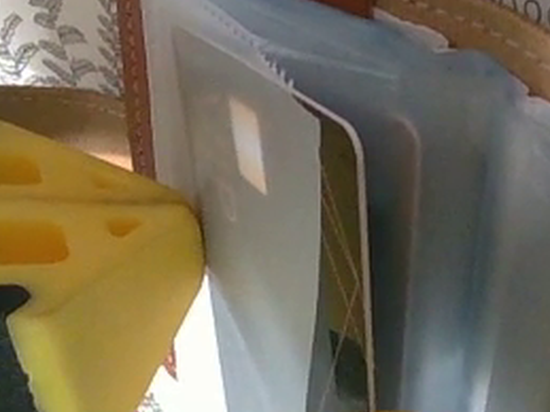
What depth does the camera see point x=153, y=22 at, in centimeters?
Maybe 13.5 cm.

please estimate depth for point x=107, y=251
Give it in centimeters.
About 11.8 cm.

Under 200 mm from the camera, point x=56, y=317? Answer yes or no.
yes

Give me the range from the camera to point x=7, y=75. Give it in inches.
Estimated at 8.1 in.

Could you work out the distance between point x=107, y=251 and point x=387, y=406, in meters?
The distance is about 0.043 m.

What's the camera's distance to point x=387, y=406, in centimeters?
11.0 cm or so.

